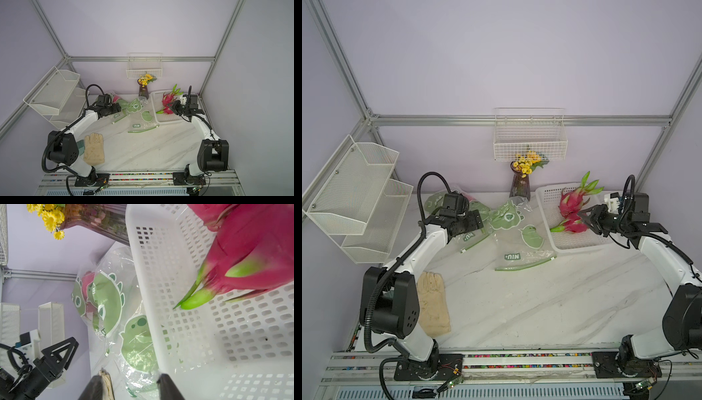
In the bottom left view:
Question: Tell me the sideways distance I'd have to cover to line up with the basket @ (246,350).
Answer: Probably 167 mm to the right.

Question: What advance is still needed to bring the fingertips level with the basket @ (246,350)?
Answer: Something like 105 mm.

